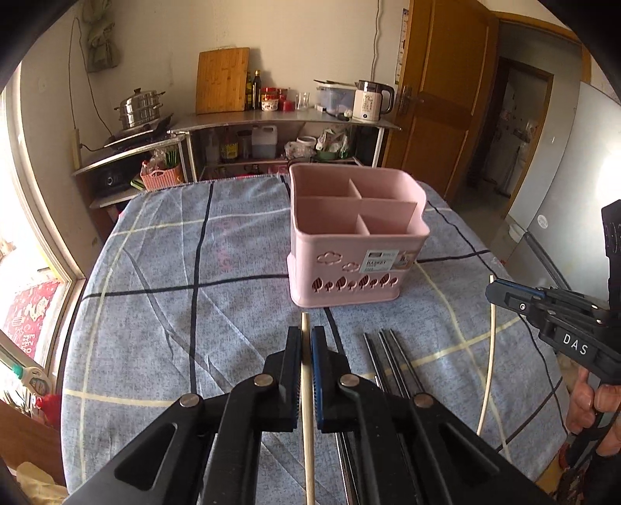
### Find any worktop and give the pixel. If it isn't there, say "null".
(155, 311)

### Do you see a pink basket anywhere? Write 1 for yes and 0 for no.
1

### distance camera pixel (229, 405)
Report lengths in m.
0.064 metres

